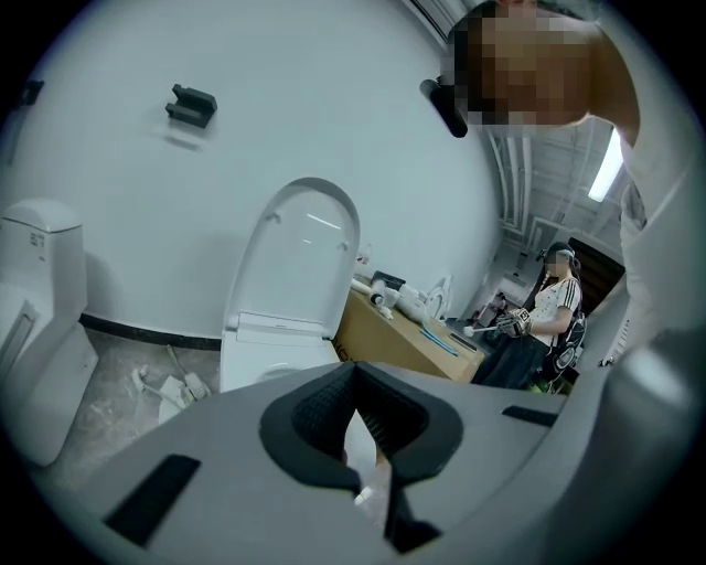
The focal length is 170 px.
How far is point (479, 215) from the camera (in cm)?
170.4
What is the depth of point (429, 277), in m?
1.516
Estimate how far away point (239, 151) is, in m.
0.466
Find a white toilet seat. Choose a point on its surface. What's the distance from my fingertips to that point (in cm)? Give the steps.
Where the fingertips would meet: pixel (364, 357), depth ≈ 11.0 cm
White toilet seat: pixel (303, 254), depth ≈ 53.9 cm
Ahead = object depth − fingertip depth = 53.9 − 11.0 = 42.9 cm
Right of the fingertips ≈ -17.0 cm
Down from the fingertips ≈ -14.2 cm
Total distance = √(ahead² + right² + down²) = √(42.9² + (-17.0)² + (-14.2)²) = 48.3 cm
